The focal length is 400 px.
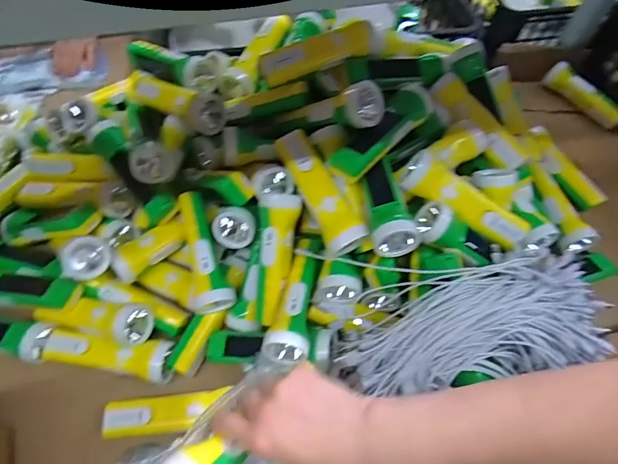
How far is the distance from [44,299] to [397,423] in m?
0.47

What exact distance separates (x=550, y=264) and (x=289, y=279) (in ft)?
1.00

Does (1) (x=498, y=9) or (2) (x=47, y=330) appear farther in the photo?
(1) (x=498, y=9)

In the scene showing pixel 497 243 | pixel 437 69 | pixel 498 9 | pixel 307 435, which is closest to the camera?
pixel 307 435

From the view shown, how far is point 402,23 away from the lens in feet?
2.13

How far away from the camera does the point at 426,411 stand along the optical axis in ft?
0.95

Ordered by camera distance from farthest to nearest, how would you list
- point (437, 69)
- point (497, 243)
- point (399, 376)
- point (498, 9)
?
point (498, 9), point (437, 69), point (497, 243), point (399, 376)

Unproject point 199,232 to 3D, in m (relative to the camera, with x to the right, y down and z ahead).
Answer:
(-0.147, 0.000, 0.539)

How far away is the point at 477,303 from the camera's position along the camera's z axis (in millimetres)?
421

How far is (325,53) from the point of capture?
0.52m

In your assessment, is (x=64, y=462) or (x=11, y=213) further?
(x=11, y=213)

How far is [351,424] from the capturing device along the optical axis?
29.6 cm

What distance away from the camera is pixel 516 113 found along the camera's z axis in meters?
0.63

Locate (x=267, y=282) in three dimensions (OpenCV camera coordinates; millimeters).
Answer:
(-53, 63, 507)

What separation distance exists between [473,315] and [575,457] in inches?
6.59

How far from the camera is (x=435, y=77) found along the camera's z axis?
1.927 ft

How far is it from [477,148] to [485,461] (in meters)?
0.39

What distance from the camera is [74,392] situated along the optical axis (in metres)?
0.58

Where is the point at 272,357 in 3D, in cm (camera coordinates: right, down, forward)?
(-4.2, 14.6, 47.1)

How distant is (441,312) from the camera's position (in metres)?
0.42

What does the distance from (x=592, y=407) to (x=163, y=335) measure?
46.9 cm

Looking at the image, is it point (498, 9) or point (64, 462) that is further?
point (498, 9)

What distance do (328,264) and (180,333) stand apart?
22.3cm
